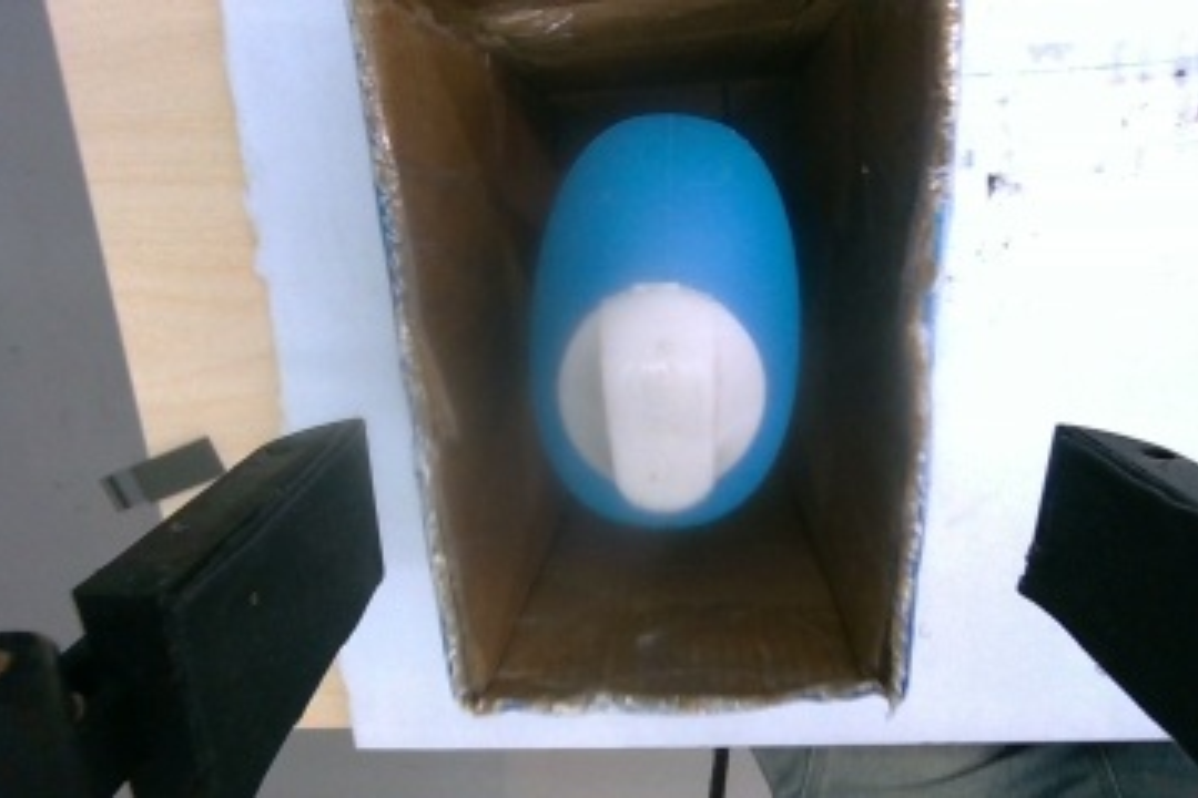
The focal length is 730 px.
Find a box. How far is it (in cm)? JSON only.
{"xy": [740, 613], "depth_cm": 19.5}
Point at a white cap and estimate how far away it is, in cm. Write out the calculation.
Location: (660, 390)
Edges: (588, 316), (734, 462)
Size in pixels = √((734 - 588)² + (462 - 316)²) = 206 px
True size ≈ 3.3 cm
Distance = focal length × true size / size in pixels = 730 × 3.3 / 206 = 11.7 cm
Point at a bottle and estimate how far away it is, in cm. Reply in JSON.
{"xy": [667, 294], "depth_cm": 11.4}
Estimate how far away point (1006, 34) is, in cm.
27.1
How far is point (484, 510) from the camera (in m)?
0.176
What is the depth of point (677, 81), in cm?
26.7
